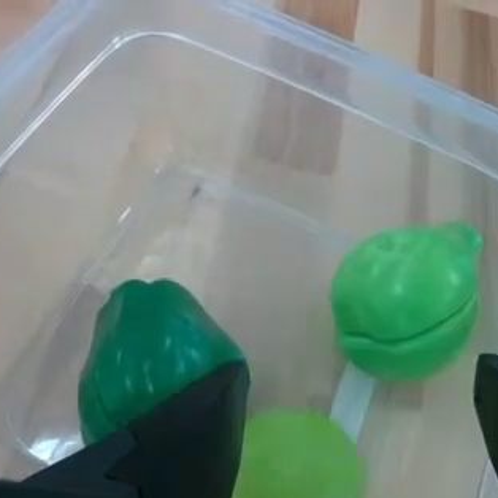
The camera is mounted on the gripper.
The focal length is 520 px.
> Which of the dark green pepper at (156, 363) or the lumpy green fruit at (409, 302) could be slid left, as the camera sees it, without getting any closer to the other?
the dark green pepper
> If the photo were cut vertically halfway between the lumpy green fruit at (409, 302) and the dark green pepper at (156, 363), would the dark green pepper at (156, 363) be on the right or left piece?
left
